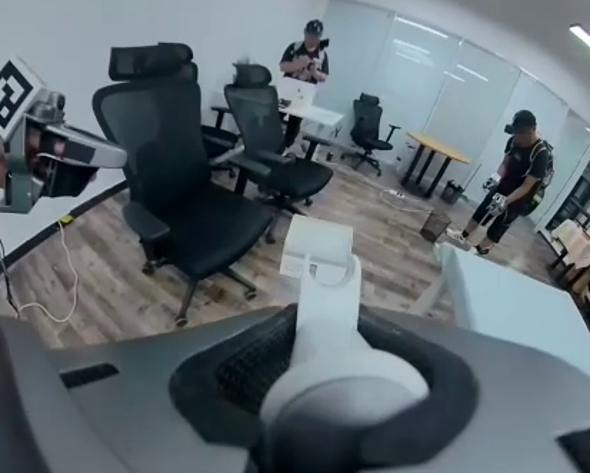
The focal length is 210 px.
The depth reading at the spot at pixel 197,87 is 2.9 feet.
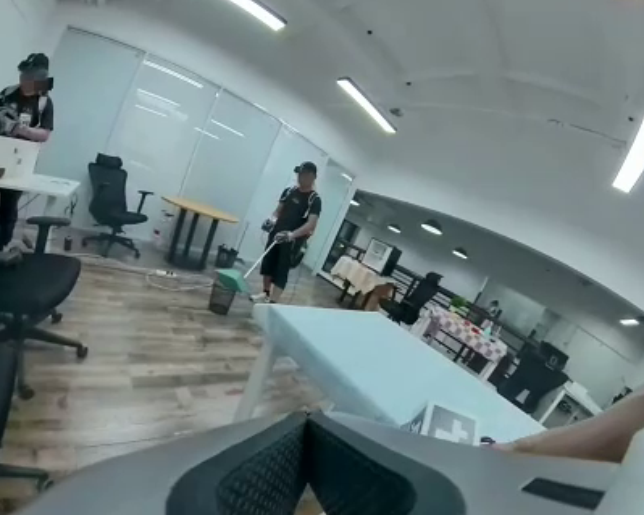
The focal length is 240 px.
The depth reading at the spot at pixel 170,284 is 6.8 feet.
